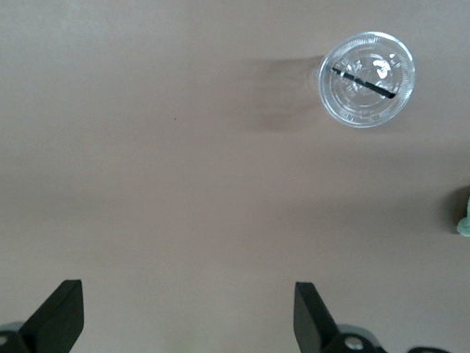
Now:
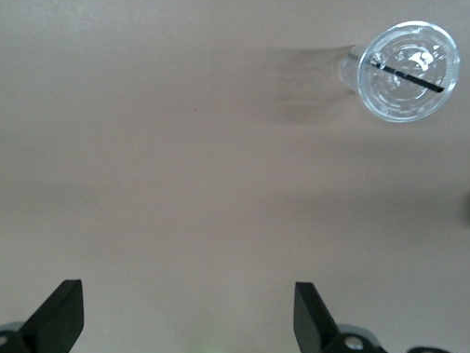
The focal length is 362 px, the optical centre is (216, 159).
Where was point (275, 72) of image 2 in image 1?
[250, 81]
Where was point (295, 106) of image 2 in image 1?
[271, 114]
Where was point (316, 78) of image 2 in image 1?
[290, 87]
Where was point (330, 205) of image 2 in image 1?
[308, 210]
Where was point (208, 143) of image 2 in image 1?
[188, 151]
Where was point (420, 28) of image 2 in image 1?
[375, 38]
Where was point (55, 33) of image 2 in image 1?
[41, 47]
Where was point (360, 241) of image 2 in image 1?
[339, 246]
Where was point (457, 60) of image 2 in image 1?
[413, 67]
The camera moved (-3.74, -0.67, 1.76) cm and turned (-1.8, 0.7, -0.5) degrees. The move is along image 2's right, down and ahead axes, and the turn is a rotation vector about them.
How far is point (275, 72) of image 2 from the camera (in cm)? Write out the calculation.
Match in image 1: (250, 81)
Lens distortion: small
With the camera's turn undone = (250, 81) rotated by (1.8, -0.7, 0.5) degrees = (247, 69)
Parallax in x = 247 - 275 = -28 px
Pixels from centre = 247 - 216 = 31 px
Depth = (focal length * move right - pixels from centre * move ahead) / parallax = (362 * (-3.74) - 31 * 1.76) / (-28) = (-1353.88 - 54.56) / (-28) = -1408.44 / (-28) = 50.3 cm
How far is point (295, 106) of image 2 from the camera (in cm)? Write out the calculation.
Match in image 1: (271, 114)
Lens distortion: small
With the camera's turn undone = (271, 114) rotated by (1.8, -0.7, 0.5) degrees = (267, 103)
Parallax in x = 267 - 295 = -28 px
Pixels from centre = 267 - 216 = 51 px
Depth = (focal length * move right - pixels from centre * move ahead) / parallax = (362 * (-3.74) - 51 * 1.76) / (-28) = (-1353.88 - 89.76) / (-28) = -1443.64 / (-28) = 51.6 cm
